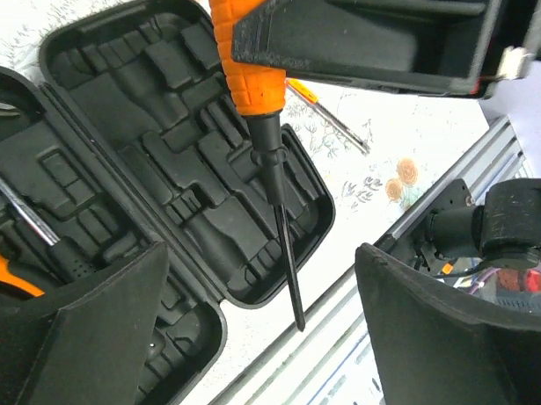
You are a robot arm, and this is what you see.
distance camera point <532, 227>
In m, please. Point <532, 227> sits about 0.321 m away.
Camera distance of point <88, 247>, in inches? I'd say 9.6 in.
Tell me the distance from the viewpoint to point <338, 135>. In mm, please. Its depth is about 395 mm.
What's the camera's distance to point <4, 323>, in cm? Around 6.3 cm.
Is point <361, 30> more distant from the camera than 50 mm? Yes
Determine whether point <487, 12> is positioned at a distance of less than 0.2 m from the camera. Yes
